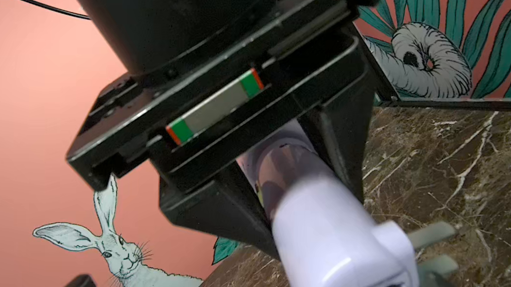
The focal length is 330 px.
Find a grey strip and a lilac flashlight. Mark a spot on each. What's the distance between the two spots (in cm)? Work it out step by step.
Grey strip: pixel (214, 108), depth ~ 9.2 cm
Lilac flashlight: pixel (330, 256), depth ~ 9.5 cm
Gap across the image ~ 5.2 cm
Depth gap = 9.5 - 9.2 = 0.3 cm
Total distance = sqrt(gap across the image**2 + depth gap**2) = sqrt(5.2**2 + 0.3**2) = 5.2 cm
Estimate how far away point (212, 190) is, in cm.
10.0
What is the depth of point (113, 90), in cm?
13.2
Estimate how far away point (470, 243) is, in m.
0.361
